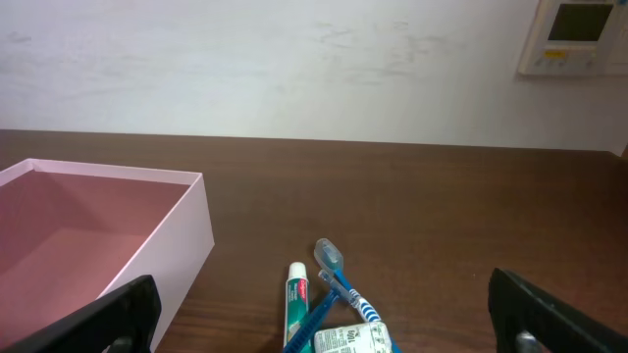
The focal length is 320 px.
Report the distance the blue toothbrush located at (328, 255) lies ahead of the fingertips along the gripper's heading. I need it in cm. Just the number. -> 18.7
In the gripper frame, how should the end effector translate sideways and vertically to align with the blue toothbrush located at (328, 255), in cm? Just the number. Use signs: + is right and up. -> (1.6, -13.5)
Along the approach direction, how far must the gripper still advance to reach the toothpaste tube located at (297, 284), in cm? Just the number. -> 14.4
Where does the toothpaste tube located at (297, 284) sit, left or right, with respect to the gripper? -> left
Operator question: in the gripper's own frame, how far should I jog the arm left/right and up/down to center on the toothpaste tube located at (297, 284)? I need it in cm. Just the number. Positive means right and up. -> (-1.3, -13.4)
